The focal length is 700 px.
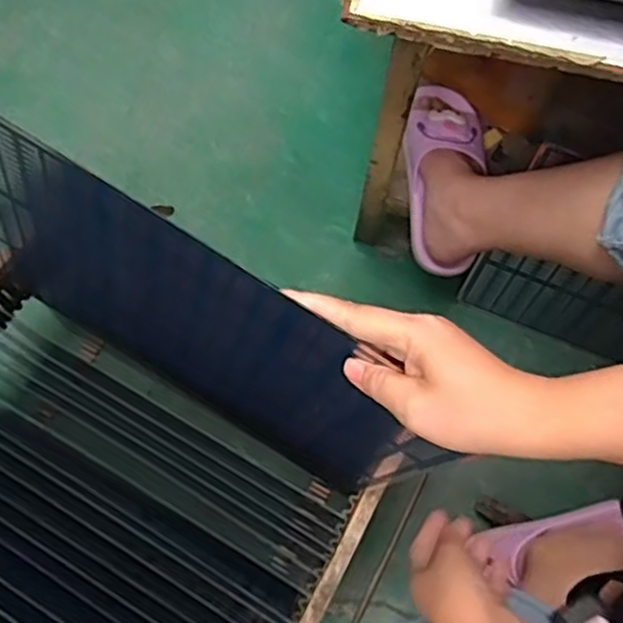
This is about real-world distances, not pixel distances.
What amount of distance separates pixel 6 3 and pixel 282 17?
18.47 inches

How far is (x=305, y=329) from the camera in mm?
446

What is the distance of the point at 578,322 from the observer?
94.5 cm

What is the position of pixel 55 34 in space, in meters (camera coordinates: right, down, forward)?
(-0.422, -0.456, 1.104)

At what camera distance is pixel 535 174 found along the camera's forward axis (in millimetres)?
681

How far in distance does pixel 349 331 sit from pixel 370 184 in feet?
1.499

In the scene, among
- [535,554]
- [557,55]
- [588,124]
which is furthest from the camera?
[588,124]

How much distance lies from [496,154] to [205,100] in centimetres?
48.4

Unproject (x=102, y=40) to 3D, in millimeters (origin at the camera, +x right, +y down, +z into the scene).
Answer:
(-349, -452, 1120)

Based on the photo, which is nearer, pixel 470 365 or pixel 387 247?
pixel 470 365

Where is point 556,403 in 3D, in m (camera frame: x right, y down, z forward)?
(0.126, 0.046, 0.369)

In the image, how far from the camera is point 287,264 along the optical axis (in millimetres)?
1002

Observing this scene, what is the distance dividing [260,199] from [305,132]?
0.139m

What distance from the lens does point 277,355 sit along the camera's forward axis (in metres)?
0.488

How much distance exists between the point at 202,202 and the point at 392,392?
703 millimetres

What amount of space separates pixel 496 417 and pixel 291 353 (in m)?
0.154

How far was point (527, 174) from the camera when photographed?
689 millimetres

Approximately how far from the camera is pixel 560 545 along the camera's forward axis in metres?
0.732

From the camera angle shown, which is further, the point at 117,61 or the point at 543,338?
the point at 117,61

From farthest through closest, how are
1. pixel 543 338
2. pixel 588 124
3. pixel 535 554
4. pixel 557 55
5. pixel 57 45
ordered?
pixel 57 45, pixel 543 338, pixel 588 124, pixel 535 554, pixel 557 55

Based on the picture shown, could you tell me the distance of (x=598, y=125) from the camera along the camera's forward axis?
2.897ft

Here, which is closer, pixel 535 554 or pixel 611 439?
pixel 611 439

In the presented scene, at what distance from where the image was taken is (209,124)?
1.085 m
